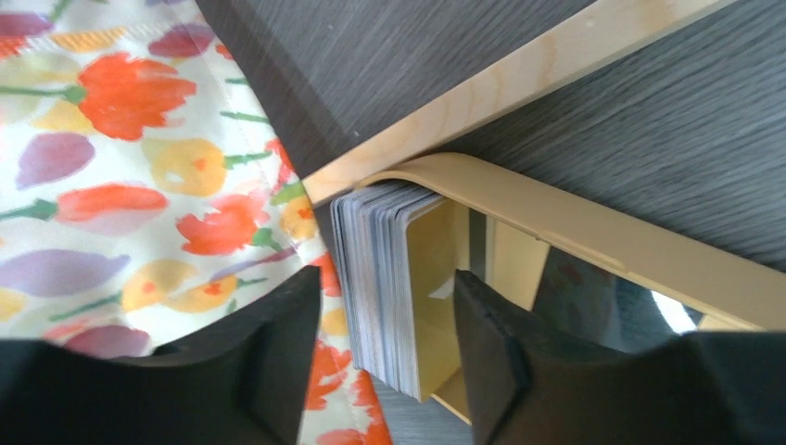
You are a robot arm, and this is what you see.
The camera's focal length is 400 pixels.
<question>How far does the TCP still need to travel forward to reach the level of the cloth near x=159, y=224?</question>
<answer>about 3 cm</answer>
<question>If you want to line up with the cloth near x=159, y=224, is it a left or a right move?</question>
<answer>left</answer>
